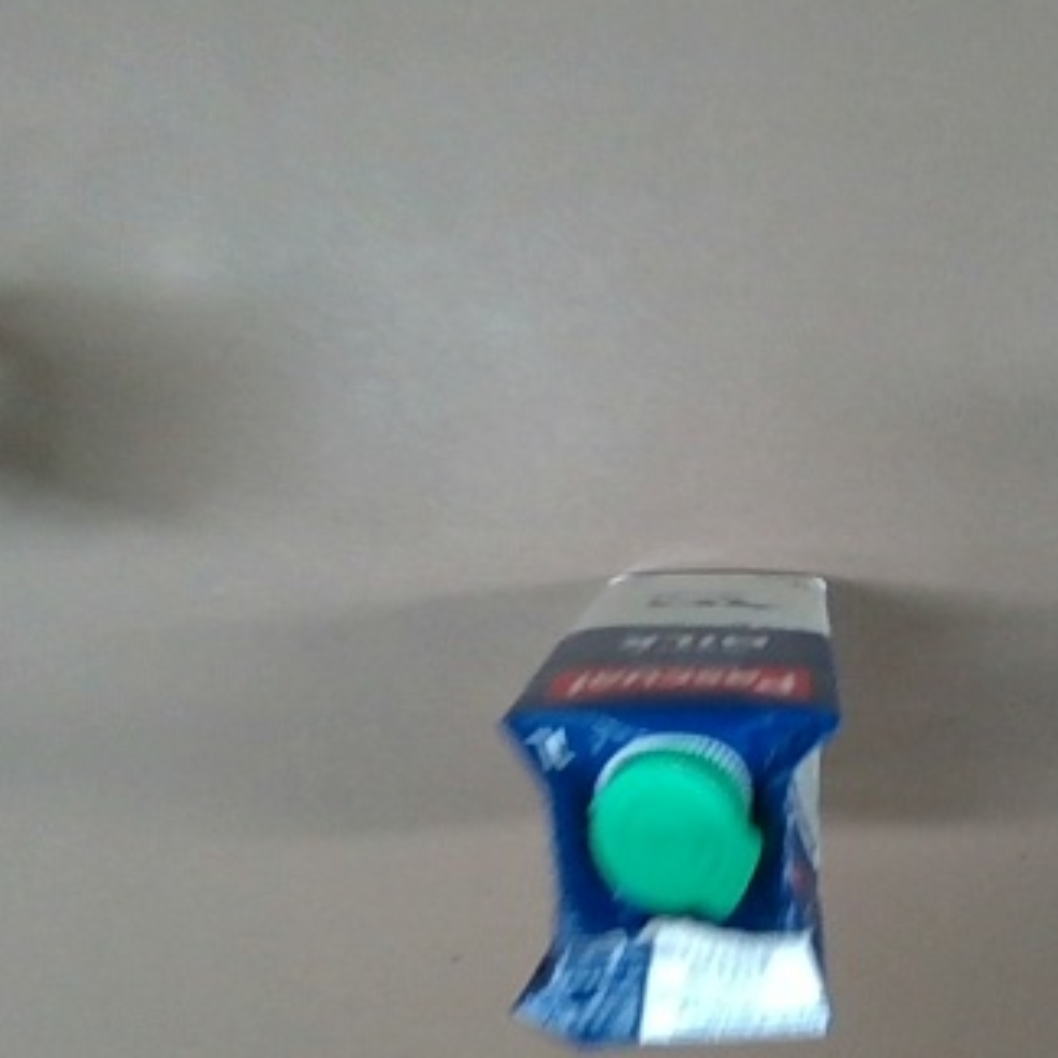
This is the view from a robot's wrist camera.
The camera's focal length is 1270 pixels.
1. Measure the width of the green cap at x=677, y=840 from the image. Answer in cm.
about 3.4 cm
